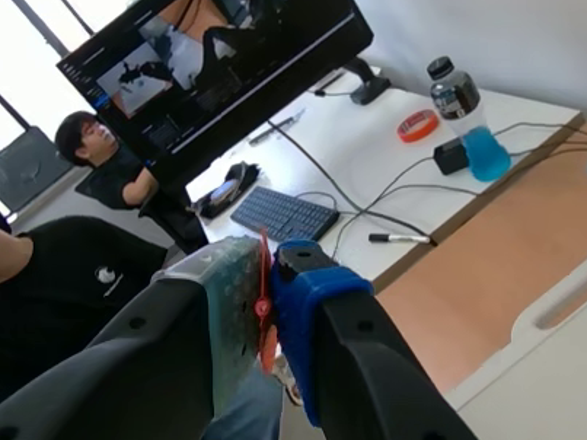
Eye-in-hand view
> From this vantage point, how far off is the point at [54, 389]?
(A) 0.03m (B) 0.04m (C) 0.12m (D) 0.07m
D
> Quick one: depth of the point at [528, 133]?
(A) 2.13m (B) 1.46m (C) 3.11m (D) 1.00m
D
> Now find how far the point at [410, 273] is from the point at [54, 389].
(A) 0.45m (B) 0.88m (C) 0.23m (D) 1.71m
B
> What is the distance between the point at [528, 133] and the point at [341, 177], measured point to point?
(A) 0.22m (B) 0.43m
B
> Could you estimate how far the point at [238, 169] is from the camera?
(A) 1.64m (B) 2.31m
A
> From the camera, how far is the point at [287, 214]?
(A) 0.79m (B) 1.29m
B
